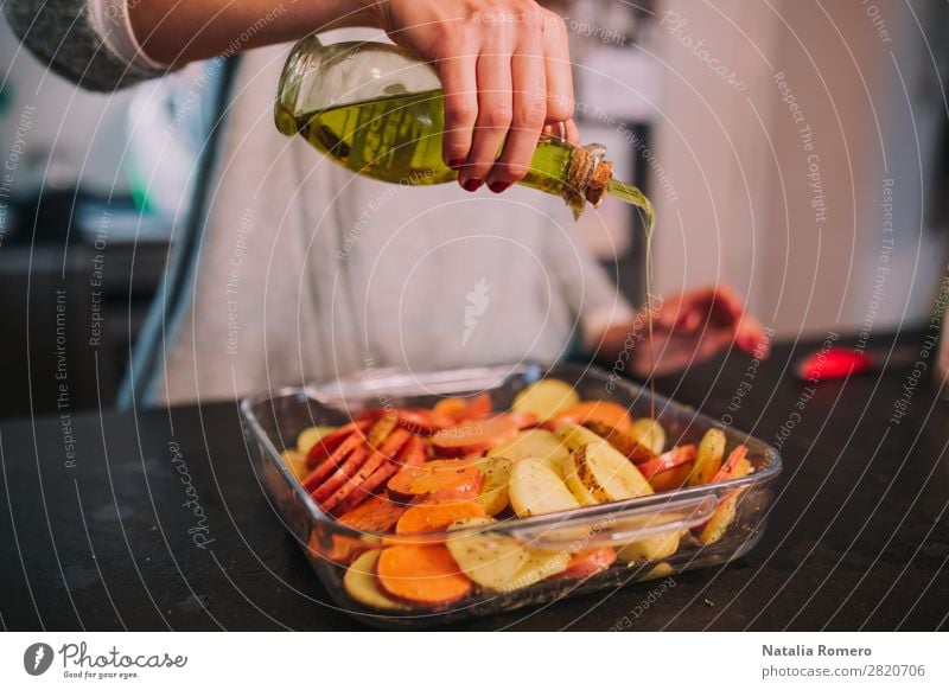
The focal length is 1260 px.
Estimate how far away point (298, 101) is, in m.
0.827
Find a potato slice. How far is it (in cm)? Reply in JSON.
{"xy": [609, 473], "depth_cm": 77.6}
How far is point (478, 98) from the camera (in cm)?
76.2
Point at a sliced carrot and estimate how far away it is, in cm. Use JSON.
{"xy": [434, 479], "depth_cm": 77.2}
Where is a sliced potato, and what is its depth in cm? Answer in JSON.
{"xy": [486, 555], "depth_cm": 69.7}
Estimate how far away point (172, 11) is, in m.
0.893
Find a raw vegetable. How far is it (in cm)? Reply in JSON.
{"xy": [421, 575], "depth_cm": 70.0}
